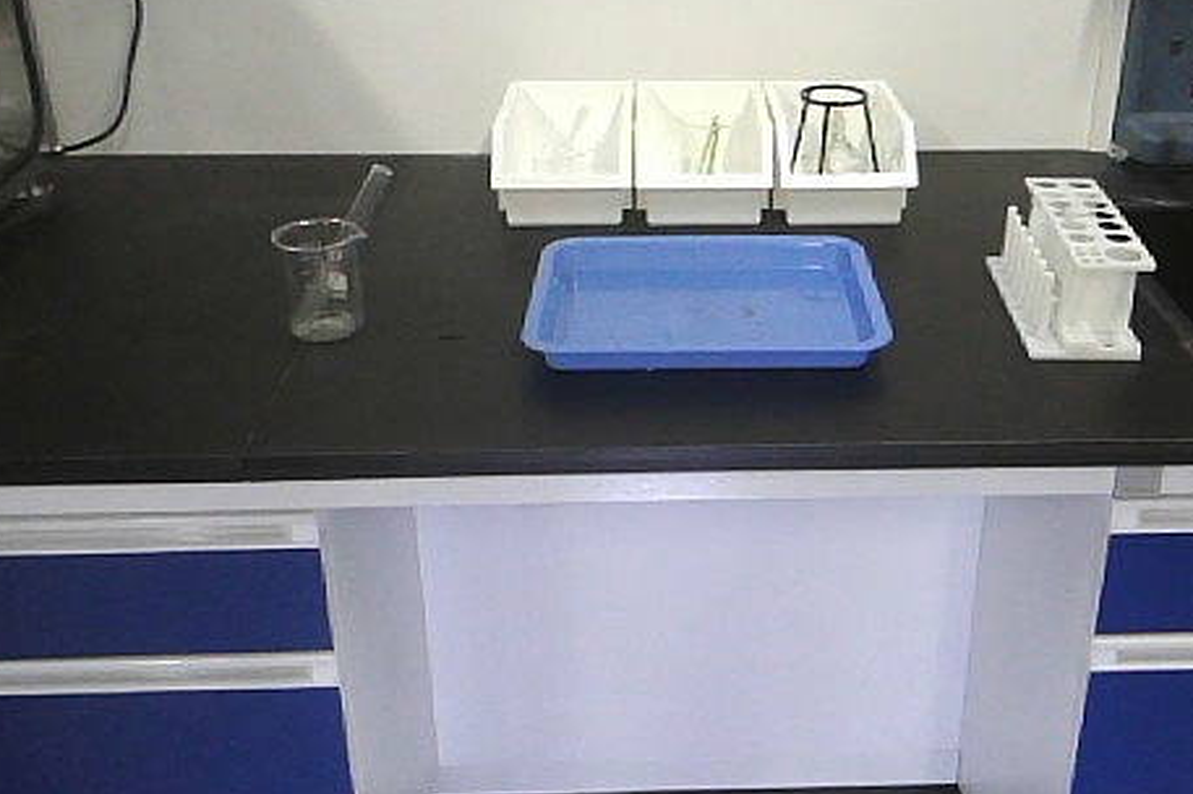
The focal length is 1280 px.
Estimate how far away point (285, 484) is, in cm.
105.0
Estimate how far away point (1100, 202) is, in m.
1.268
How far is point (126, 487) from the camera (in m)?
1.056
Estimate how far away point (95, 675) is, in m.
1.139
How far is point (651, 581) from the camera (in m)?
1.526
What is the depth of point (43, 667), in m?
1.134
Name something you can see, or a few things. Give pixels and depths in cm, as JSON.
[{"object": "clear glass test tube", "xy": [340, 280], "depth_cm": 121.0}, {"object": "blue plastic tray", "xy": [593, 301], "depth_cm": 128.3}, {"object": "clear glass beaker", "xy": [327, 299], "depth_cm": 121.6}, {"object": "white test tube rack", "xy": [1063, 272], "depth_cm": 116.6}, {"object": "black wire tripod stand", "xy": [826, 97], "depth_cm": 158.8}]
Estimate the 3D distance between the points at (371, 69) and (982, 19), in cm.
77.8
